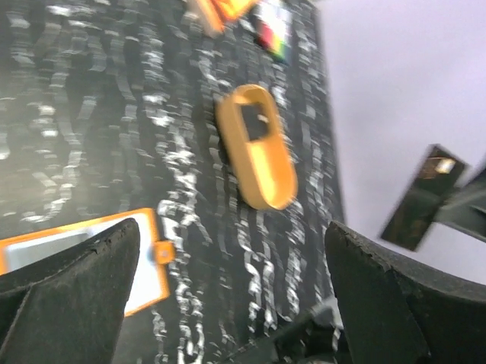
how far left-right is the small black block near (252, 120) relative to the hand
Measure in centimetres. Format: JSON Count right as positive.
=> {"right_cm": 2.9}
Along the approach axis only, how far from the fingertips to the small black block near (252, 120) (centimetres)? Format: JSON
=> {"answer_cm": 32.4}
